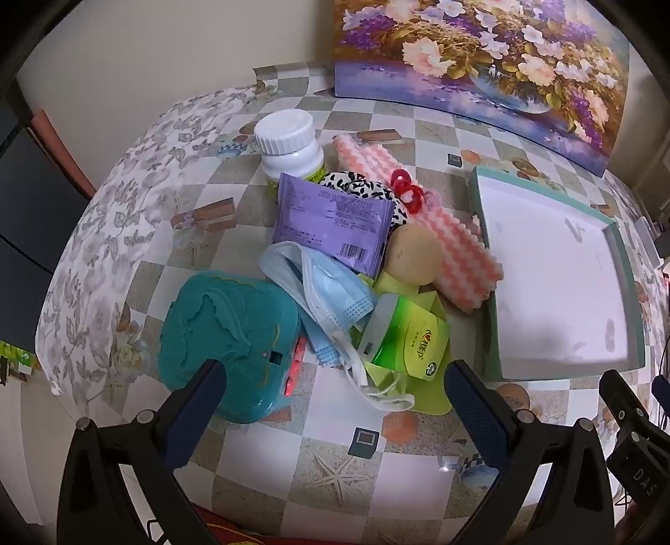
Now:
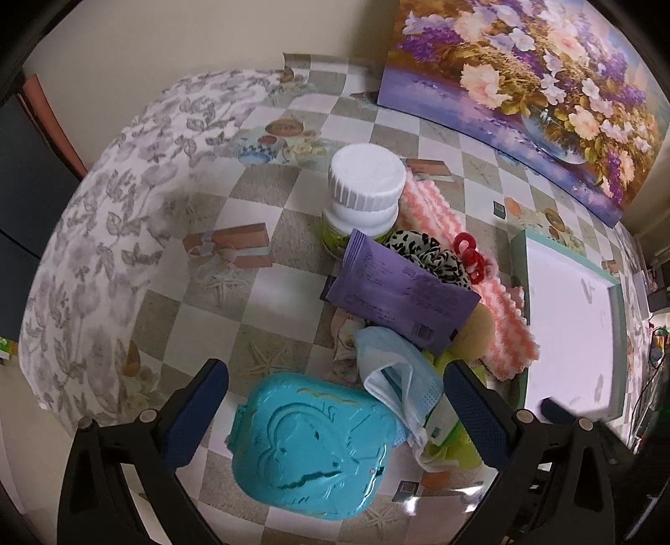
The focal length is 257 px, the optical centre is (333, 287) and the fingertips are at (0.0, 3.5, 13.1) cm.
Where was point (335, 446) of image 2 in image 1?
[231, 324]
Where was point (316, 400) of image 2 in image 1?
[221, 284]
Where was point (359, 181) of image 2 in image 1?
[273, 131]
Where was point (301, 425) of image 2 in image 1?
[206, 305]
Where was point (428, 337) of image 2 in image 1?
[360, 257]
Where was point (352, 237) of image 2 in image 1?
[280, 179]
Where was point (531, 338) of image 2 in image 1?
[491, 259]
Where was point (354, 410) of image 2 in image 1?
[250, 290]
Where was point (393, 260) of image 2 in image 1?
[311, 187]
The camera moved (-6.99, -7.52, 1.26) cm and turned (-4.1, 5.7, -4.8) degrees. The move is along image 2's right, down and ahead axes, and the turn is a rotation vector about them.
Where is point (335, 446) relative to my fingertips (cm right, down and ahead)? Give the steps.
In image 1: (231, 324)
Lens distortion: too large to triangulate
Depth by eye ≈ 11.2 cm
Right of the camera ≈ 0.1 cm
Down from the camera ≈ 8.0 cm
Offset = (right, down, depth) − fingertips = (0.1, 8.0, 11.2) − (0.0, 3.5, 13.1) = (0.1, 4.5, -1.9) cm
Between the fingers? no
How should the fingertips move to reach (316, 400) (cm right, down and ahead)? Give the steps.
In image 1: (221, 284)
Lens distortion: small
Corrected for the turn = (221, 284) rotated by (4.1, -5.7, 4.8) degrees = (190, 254)
Parallax in y = 254 − 400 = -146 px
Pixels from centre = 254 − 287 = -33 px
Depth = (focal length × move down − pixels from centre × move ahead) / parallax = (257 × (-7.52) − (-33) × 1.26) / (-146) = (-1932.64 − (-41.58)) / (-146) = -1891.06 / (-146) = 13.0 cm
Right of the camera ≈ -0.9 cm
Down from the camera ≈ 6.1 cm
Offset = (right, down, depth) − fingertips = (-0.9, 6.1, 13.0) − (0.0, 3.5, 13.1) = (-0.9, 2.6, -0.1) cm
Between the fingers? no
